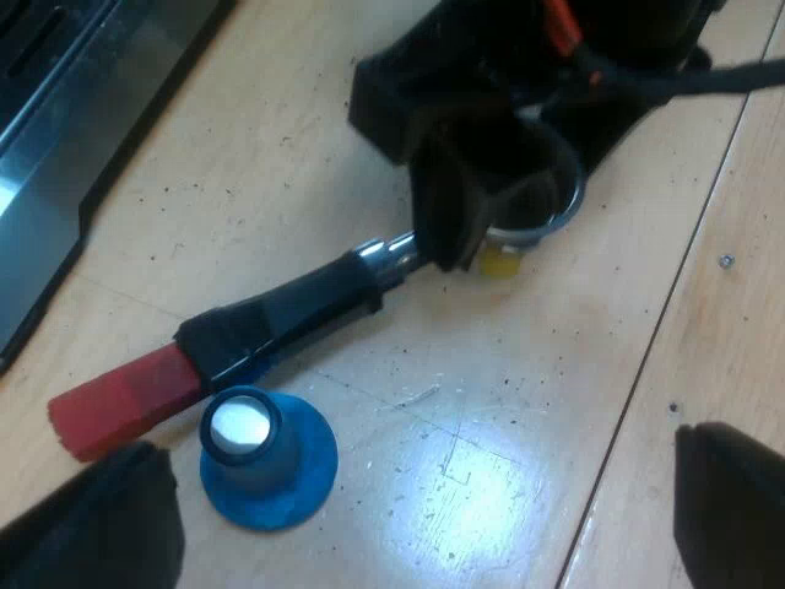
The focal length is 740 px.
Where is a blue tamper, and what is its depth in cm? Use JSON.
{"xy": [271, 450], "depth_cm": 22.5}
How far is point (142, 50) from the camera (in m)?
0.303
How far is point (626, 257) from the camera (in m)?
0.321
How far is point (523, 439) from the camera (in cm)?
29.2
